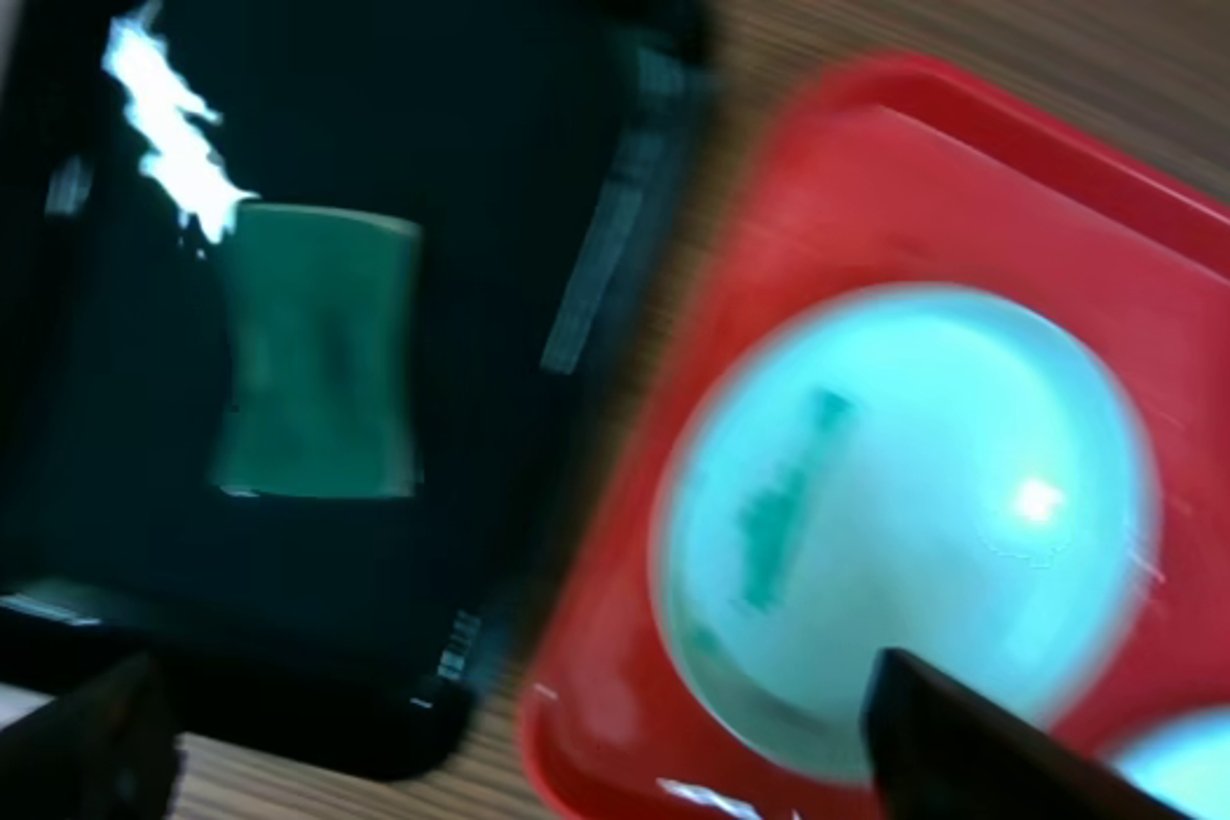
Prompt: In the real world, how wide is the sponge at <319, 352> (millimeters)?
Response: 57 mm

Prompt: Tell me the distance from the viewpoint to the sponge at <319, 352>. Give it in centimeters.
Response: 25.7 cm

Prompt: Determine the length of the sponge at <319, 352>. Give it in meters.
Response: 0.098 m

